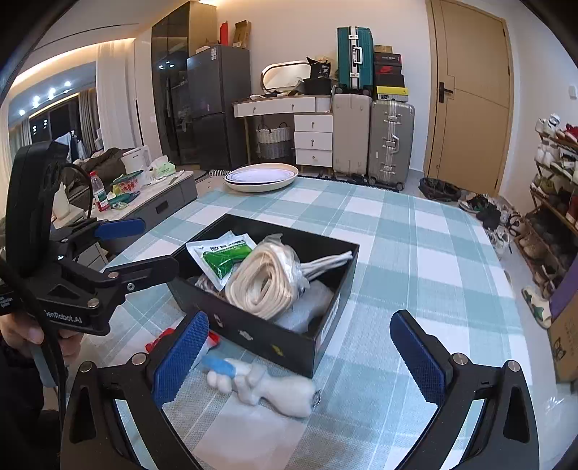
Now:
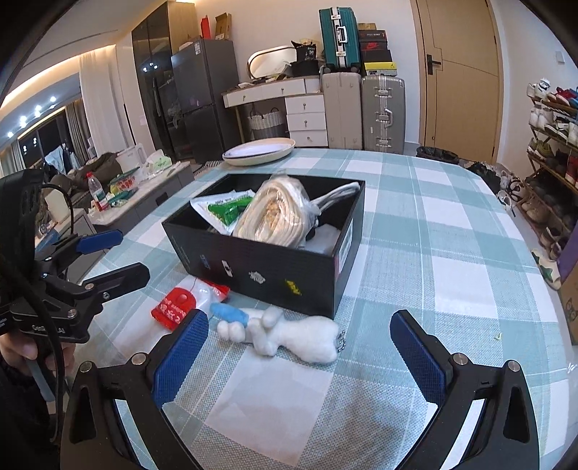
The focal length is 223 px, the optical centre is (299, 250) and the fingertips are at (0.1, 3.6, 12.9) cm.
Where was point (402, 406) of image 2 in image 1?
[363, 457]
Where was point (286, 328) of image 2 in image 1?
[269, 385]
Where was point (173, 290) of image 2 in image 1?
[166, 330]
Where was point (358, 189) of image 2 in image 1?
[350, 259]
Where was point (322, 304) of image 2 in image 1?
[303, 366]
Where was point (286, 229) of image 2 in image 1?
[275, 297]
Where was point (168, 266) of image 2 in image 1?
[162, 298]
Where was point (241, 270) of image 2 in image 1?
[231, 326]
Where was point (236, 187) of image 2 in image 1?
[233, 228]
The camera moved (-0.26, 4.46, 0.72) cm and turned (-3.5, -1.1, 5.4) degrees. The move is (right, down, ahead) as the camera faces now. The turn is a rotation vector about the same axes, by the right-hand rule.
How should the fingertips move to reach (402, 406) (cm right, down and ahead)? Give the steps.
Same point in image 1: (363, 457)
Lens distortion: too large to triangulate
Depth ≈ 11.5 cm
Right of the camera ≈ 7.2 cm
Down from the camera ≈ 10.9 cm
From the fingertips = (right, down, depth) - fingertips = (7.2, 10.9, 11.5) - (0.1, 3.6, 12.9) = (7.1, 7.3, -1.4) cm
Between the fingers? no
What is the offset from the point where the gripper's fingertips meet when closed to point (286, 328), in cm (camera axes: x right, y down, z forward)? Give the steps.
Same point in image 1: (269, 385)
Lens distortion: too large to triangulate
Depth ≈ 15.7 cm
Right of the camera ≈ -1.0 cm
Down from the camera ≈ 5.7 cm
From the fingertips = (right, down, depth) - fingertips = (-1.0, 5.7, 15.7) - (0.1, 3.6, 12.9) = (-1.1, 2.1, 2.8) cm
Between the fingers? no
